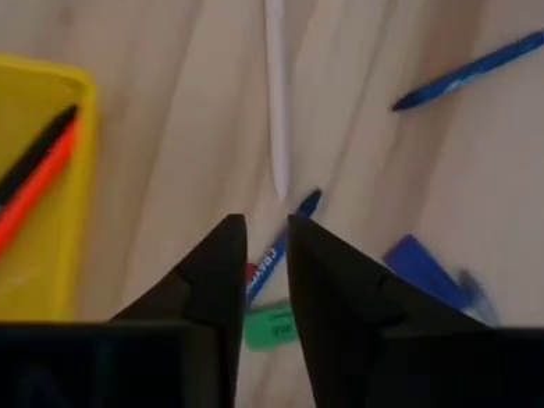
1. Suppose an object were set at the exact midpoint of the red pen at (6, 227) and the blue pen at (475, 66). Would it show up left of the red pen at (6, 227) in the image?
no
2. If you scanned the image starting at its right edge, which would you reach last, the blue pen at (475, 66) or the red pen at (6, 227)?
the red pen
